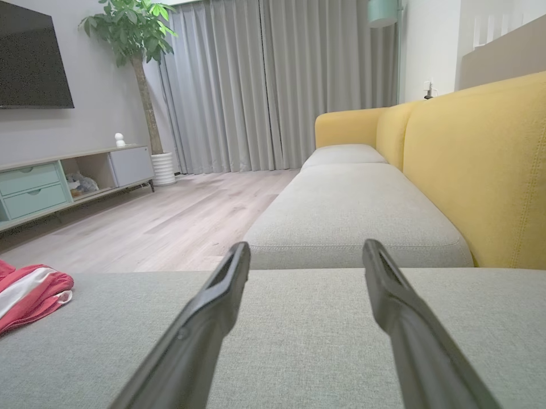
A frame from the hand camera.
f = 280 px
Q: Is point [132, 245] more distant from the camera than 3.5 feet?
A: Yes.
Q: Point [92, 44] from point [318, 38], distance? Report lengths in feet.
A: 7.6
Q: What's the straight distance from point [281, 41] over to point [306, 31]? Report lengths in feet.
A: 1.0
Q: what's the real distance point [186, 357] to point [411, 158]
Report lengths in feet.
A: 4.7
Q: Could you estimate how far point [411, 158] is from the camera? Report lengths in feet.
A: 4.2
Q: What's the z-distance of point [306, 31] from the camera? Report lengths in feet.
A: 10.9
